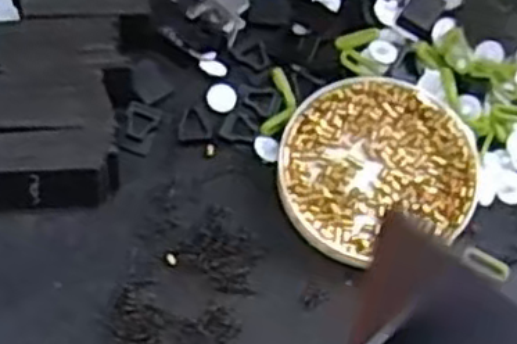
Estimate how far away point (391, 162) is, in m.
0.34
